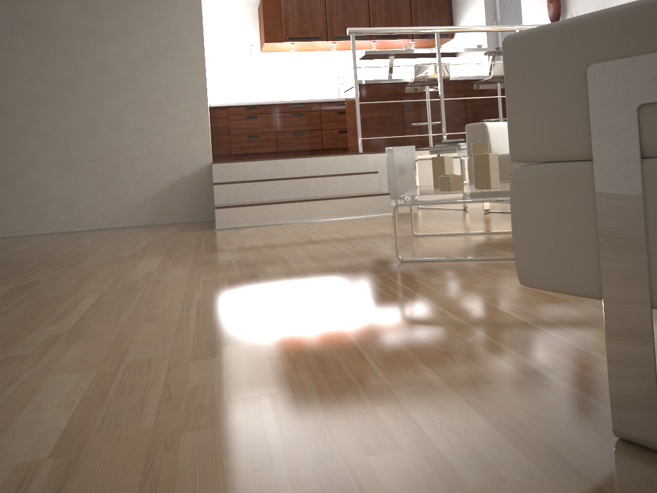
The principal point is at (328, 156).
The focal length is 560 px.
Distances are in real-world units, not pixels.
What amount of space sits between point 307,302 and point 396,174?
2.86 metres

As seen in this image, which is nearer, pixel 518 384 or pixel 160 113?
pixel 518 384

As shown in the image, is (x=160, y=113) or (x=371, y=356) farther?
(x=160, y=113)

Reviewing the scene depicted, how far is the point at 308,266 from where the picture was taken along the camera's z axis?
2.16 metres

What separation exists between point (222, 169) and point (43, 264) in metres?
1.68

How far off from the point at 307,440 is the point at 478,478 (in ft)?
0.81

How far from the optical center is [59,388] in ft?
3.52

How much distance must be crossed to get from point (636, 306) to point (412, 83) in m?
5.02

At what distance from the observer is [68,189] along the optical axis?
4.21 m

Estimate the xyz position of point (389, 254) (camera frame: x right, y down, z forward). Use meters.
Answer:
(0.25, 0.40, 2.31)

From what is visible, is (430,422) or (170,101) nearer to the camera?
(430,422)

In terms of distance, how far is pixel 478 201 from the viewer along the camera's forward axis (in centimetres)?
205

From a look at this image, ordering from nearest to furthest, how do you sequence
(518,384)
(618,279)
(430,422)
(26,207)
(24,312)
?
1. (618,279)
2. (430,422)
3. (518,384)
4. (24,312)
5. (26,207)

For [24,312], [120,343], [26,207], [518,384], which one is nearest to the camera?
[518,384]

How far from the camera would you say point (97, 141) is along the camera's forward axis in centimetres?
426

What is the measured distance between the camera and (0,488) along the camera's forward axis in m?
0.73

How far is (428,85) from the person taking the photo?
231 inches

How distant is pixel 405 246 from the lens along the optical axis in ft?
8.13

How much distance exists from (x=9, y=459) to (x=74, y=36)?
396 cm

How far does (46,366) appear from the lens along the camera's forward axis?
1201 mm

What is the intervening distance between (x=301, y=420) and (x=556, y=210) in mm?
500

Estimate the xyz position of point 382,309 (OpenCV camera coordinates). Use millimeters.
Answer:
(143, 402, 1482)

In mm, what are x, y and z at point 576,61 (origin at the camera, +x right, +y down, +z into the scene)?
(339, -130, 768)
